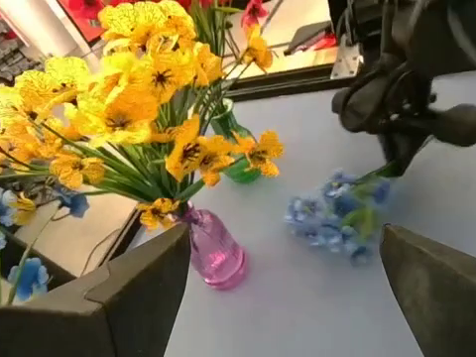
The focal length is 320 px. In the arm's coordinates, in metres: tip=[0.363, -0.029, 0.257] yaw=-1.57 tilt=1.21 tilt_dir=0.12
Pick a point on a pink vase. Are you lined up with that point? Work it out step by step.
Pink vase: pixel (215, 252)
Spot straight below the gripper: below the image
Offset right in the image ≈ -0.124 m
Offset up in the image ≈ 0.157 m
Image right, in the arm's axes = (cos(yaw), sin(yaw)) = (cos(-1.57), sin(-1.57)) = (0.001, -1.000)
Image up, in the arm's axes = (-sin(yaw), cos(yaw)) = (1.000, 0.001)
Move = offset right · image right + offset up · image up = -0.124 · (0.001, -1.000) + 0.157 · (1.000, 0.001) = (0.157, 0.124) m
Goal = tip + move = (0.363, -0.029) + (0.157, 0.124) = (0.520, 0.095) m
Distance to move = √(0.157² + 0.124²) = 0.200 m
Lined up (within 0.02 m)? 0.200 ≥ 0.02, so no
